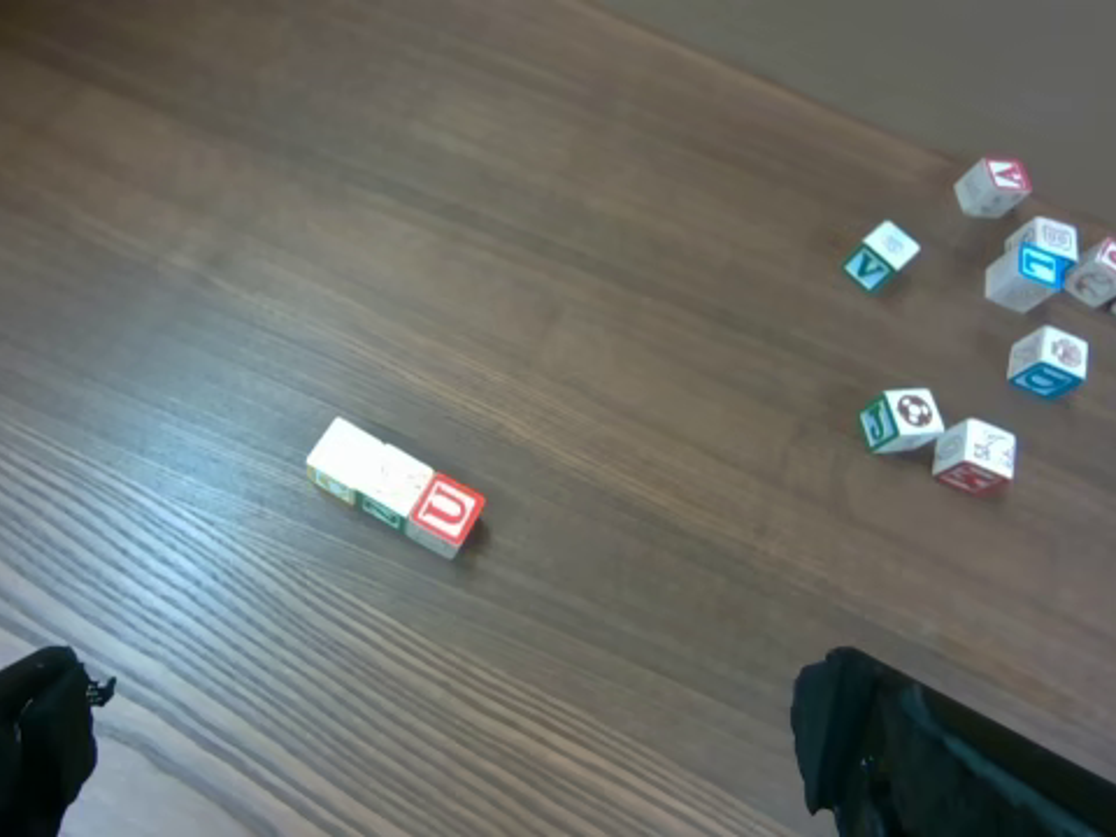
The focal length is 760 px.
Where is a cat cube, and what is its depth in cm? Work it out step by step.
Position in the image: (1052, 352)
Opposite edges: (1036, 394), (1061, 332)
Apparent size = √((1061 - 1036)² + (394 - 332)²) = 67 px
True size ≈ 4.2 cm
Distance = focal length · true size / apparent size = 760 · 4.2 / 67 = 47.6 cm
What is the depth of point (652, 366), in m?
0.470
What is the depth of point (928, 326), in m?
0.509
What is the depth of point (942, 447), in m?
0.456
